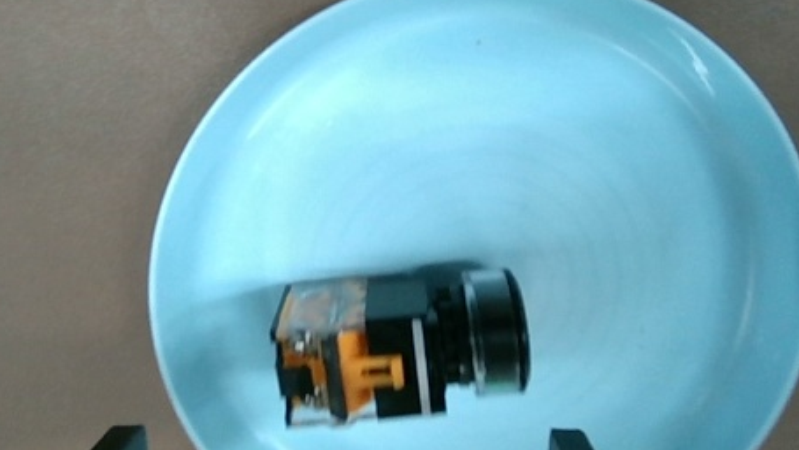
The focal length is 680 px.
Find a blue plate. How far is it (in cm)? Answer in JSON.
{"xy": [666, 94], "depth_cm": 18.4}
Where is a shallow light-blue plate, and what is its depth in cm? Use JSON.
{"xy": [666, 146], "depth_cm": 19.0}
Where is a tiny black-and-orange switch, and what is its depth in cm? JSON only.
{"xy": [399, 348], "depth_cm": 17.1}
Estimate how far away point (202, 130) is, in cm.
17.6
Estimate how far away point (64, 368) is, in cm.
21.4
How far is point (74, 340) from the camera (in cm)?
21.1
